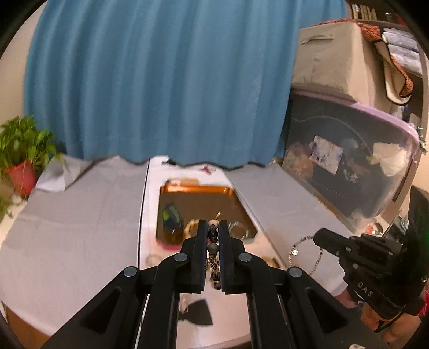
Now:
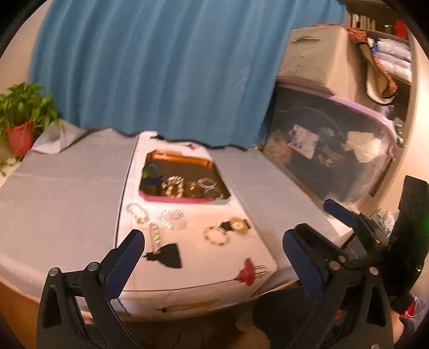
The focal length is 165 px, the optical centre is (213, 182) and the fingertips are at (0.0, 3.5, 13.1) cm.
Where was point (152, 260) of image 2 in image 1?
[181, 320]
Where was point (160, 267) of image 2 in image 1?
[190, 327]
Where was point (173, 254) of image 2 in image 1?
[203, 311]
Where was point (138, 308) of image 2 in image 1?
out of view
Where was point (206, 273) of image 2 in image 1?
[238, 326]
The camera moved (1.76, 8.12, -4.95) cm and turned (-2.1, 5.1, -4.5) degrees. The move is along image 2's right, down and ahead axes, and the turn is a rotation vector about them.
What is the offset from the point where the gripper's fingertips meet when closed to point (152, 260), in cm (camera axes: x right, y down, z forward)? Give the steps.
In image 1: (181, 320)
Lens distortion: too large to triangulate
Depth ≈ 25.5 cm
Right of the camera ≈ -10.7 cm
Down from the camera ≈ 13.8 cm
From the fingertips = (right, down, depth) - fingertips = (-10.7, 13.8, 25.5) - (0.0, 3.5, 13.1) = (-10.7, 10.3, 12.4) cm
Would closing now pinch that exact spot? no
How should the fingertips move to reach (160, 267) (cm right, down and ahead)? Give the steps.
In image 1: (190, 327)
Lens distortion: too large to triangulate
Depth ≈ 24.8 cm
Right of the camera ≈ -9.1 cm
Down from the camera ≈ 14.7 cm
From the fingertips = (right, down, depth) - fingertips = (-9.1, 14.7, 24.8) - (0.0, 3.5, 13.1) = (-9.1, 11.2, 11.7) cm
Would closing now pinch that exact spot? no
